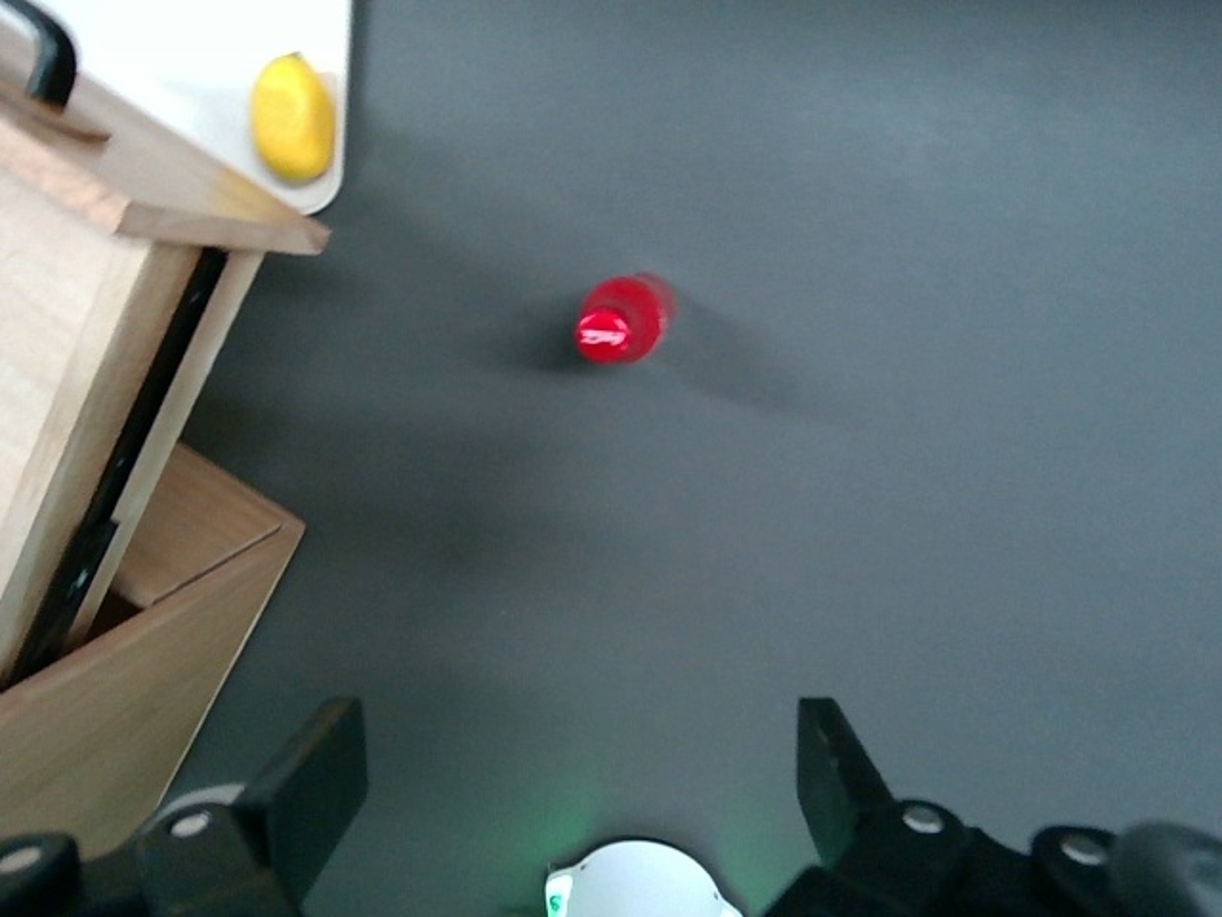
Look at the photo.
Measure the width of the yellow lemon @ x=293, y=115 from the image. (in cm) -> Roughly 6 centimeters.
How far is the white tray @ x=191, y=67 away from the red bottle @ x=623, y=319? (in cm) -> It's about 42 centimeters.
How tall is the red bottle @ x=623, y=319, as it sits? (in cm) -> I'd say 19 centimeters.
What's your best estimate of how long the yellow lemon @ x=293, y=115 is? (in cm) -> About 8 centimeters.
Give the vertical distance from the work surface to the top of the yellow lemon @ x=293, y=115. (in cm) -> It reaches 5 centimeters.
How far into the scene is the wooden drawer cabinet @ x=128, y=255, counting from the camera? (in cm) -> 30 centimeters or so.
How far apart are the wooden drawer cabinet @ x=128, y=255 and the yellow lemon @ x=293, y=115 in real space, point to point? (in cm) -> approx 26 centimeters
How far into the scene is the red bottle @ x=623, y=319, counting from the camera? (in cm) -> It's roughly 38 centimeters from the lens.
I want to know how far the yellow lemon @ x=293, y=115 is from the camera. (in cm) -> About 50 centimeters.
